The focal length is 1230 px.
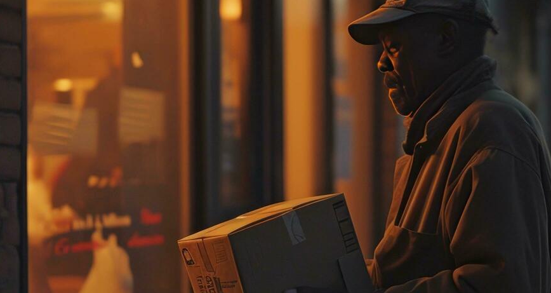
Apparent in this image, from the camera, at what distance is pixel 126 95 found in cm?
515

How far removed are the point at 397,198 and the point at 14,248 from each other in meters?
1.54

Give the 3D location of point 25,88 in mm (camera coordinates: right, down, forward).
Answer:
(-787, -181, 3941)

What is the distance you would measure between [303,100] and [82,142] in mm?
2335

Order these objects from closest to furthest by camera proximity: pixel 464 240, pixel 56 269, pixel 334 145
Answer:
pixel 464 240 < pixel 56 269 < pixel 334 145

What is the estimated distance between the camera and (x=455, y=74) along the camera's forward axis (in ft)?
8.57

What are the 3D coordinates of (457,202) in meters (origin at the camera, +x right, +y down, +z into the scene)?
(0.36, 0.11, 2.40)

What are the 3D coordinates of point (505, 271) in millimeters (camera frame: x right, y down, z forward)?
(431, 234, 2287)

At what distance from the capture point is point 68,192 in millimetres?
4659

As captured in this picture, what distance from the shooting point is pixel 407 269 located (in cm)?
257

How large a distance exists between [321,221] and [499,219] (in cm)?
48

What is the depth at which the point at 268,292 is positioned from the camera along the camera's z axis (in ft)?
8.21

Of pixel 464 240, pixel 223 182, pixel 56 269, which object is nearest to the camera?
pixel 464 240

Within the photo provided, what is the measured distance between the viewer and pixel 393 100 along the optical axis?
106 inches

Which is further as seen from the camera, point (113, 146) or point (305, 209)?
point (113, 146)

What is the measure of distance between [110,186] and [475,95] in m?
2.65

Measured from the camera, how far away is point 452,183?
2.45 meters

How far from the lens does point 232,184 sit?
6.05 m

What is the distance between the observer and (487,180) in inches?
92.0

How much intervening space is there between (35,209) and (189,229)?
1095 millimetres

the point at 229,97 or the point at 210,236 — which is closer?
the point at 210,236

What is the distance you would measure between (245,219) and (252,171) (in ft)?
11.7

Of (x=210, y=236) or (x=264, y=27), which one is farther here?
(x=264, y=27)
